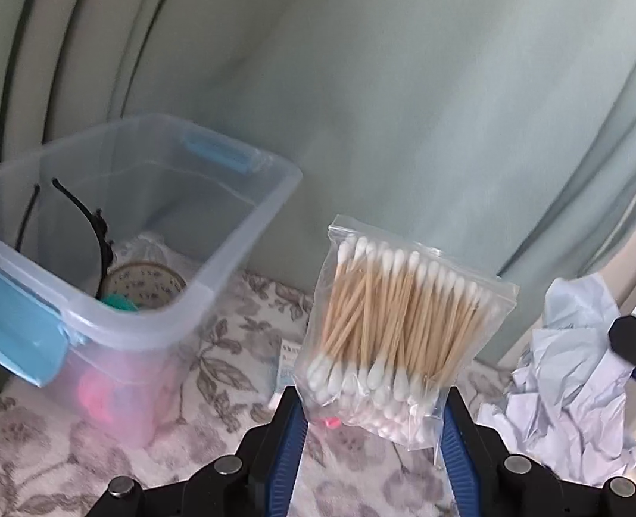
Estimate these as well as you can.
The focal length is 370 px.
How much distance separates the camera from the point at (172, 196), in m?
0.438
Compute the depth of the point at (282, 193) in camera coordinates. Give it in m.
0.329
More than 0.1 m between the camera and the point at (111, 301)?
Yes.
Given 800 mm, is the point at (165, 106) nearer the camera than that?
Yes.
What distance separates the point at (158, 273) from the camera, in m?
0.337
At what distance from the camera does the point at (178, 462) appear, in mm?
242
